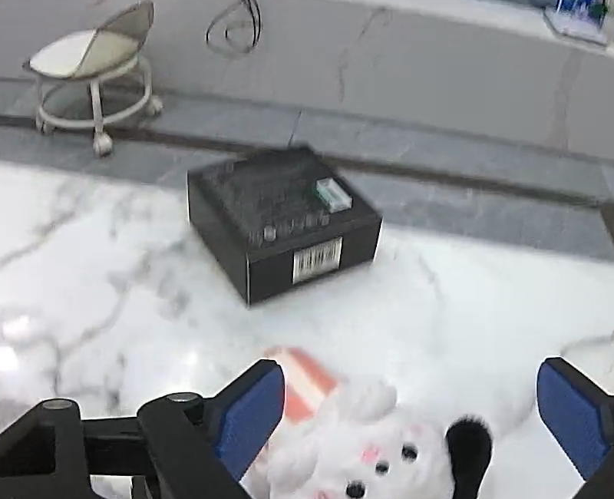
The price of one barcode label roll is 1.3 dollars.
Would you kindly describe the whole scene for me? A black box with a barcode label sits on a white, grey-veined surface, with a white plush toy in front of it between two blue-padded gripper fingers. Behind the surface there is a grey floor with a low wheeled stool on the left and a pale counter along the back.
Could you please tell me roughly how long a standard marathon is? About 42.2 kilometres
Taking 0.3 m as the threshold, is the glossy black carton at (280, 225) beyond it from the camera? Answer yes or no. Yes.
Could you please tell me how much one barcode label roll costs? One barcode label roll costs 1.3 dollars.
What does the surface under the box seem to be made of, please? It looks like white marble or a similar polished stone with grey veins.
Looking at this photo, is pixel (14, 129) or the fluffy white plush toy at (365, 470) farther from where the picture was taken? Pixel (14, 129).
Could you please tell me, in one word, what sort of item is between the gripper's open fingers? Plush
